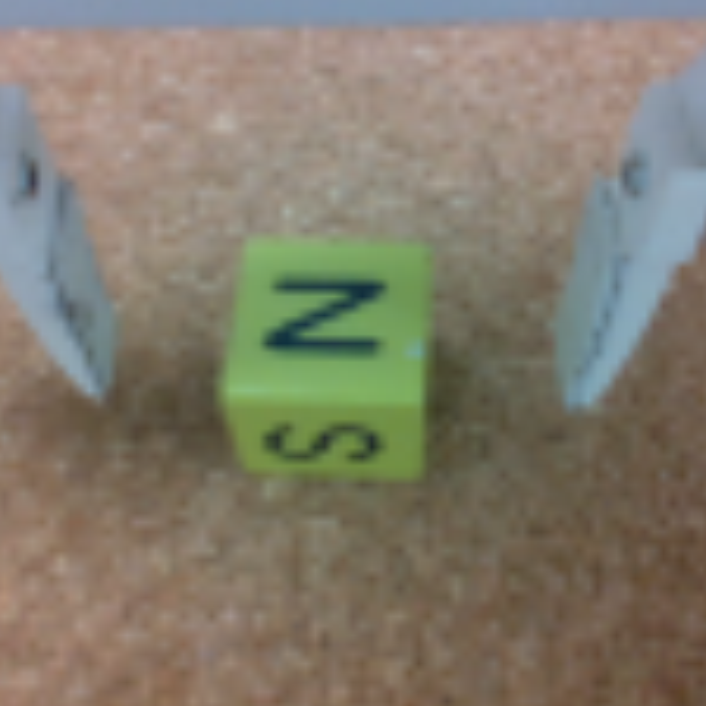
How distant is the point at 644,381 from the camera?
20.2cm

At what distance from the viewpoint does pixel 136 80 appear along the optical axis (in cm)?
25.2

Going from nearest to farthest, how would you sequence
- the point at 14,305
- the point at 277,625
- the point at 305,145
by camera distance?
the point at 277,625
the point at 14,305
the point at 305,145

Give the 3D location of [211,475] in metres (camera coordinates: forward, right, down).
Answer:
(0.195, -0.028, 0.024)

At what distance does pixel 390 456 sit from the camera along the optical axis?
184 millimetres

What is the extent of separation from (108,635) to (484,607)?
0.068m

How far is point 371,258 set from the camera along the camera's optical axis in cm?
17.9

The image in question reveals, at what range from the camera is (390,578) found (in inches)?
7.20

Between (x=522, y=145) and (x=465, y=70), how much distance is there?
28 millimetres

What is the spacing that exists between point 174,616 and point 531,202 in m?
0.120

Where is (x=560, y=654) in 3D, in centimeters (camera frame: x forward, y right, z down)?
(17.5, 3.6, 5.3)

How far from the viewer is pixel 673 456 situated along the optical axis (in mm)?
193

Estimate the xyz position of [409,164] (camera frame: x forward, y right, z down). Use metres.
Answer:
(0.234, 0.013, -0.045)

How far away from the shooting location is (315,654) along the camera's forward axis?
0.177 m

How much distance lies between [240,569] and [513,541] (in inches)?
2.01

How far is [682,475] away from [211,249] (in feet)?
0.365

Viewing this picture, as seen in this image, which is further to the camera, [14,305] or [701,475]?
[14,305]

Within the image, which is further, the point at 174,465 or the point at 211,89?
the point at 211,89

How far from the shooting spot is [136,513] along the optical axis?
0.192m

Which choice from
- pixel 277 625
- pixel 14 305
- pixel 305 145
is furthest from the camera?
pixel 305 145

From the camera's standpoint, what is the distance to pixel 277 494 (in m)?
0.193

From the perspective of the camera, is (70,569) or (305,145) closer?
(70,569)

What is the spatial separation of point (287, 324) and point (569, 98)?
0.365 ft
